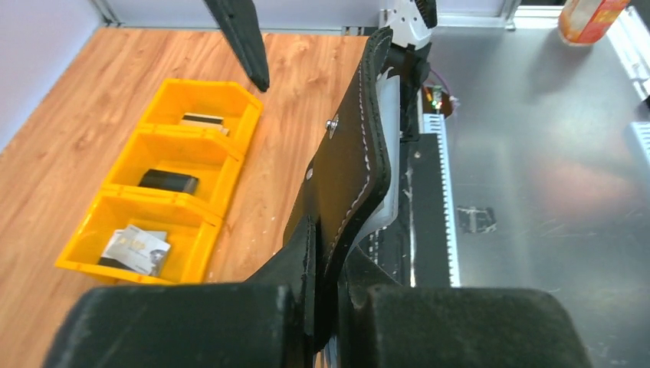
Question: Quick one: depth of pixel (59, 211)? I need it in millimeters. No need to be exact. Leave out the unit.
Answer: 563

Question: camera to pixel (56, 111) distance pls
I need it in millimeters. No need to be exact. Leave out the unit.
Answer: 689

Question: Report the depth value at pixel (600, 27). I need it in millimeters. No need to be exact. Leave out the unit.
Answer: 673

